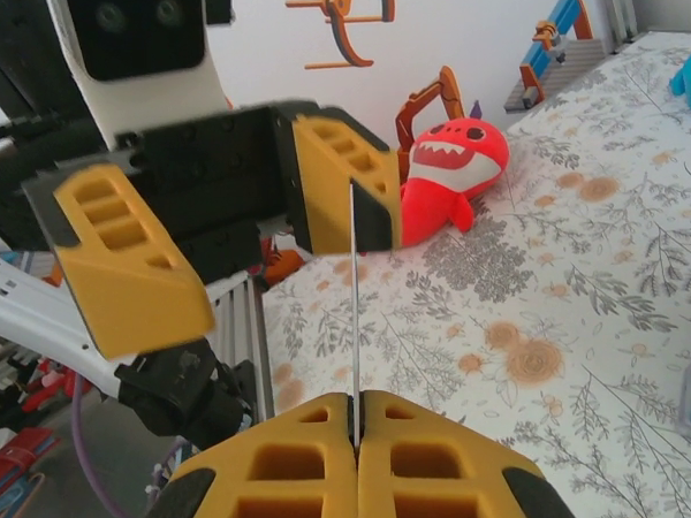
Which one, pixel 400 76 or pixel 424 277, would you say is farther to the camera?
pixel 400 76

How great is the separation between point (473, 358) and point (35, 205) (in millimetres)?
368

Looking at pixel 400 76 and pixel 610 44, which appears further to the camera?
pixel 610 44

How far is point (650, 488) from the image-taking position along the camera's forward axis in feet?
0.898

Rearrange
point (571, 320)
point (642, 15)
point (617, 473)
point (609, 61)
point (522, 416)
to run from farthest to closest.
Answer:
point (642, 15)
point (609, 61)
point (571, 320)
point (522, 416)
point (617, 473)

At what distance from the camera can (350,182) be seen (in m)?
0.154

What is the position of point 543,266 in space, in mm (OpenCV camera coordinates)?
(196, 7, 446)

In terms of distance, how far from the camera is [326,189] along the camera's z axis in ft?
0.559

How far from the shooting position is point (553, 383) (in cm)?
35.5

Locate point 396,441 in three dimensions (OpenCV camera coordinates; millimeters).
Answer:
(8, 28, 71)

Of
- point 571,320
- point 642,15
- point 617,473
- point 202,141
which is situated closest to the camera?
point 202,141

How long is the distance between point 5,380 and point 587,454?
4.224 ft

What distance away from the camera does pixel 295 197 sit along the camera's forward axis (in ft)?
0.643

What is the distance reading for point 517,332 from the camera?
1.339ft

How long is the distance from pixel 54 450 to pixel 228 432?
409 mm

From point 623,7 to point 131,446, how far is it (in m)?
0.976

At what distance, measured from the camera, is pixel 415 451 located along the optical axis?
0.071 meters

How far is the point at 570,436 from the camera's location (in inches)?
12.59

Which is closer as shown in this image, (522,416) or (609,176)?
(522,416)

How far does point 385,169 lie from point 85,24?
10.5cm

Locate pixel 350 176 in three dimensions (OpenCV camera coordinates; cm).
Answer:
(0.2, -2.8, 15.3)

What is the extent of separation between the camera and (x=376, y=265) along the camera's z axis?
606mm

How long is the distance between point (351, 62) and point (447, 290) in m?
0.378
